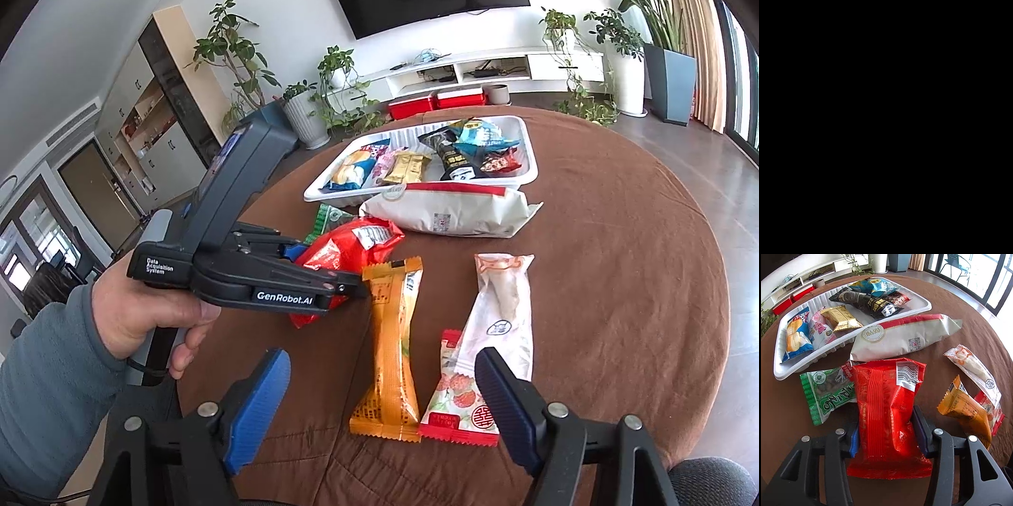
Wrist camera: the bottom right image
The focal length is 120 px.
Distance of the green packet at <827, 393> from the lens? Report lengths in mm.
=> Roughly 127 millimeters
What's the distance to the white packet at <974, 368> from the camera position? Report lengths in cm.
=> Roughly 13.8 centimeters
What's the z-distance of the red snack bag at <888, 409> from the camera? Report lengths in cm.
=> Roughly 8.8 centimeters
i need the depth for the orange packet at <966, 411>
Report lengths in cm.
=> Roughly 9.3 centimeters
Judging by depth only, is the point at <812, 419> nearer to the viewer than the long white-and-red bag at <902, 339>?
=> Yep
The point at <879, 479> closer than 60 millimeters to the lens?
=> Nope
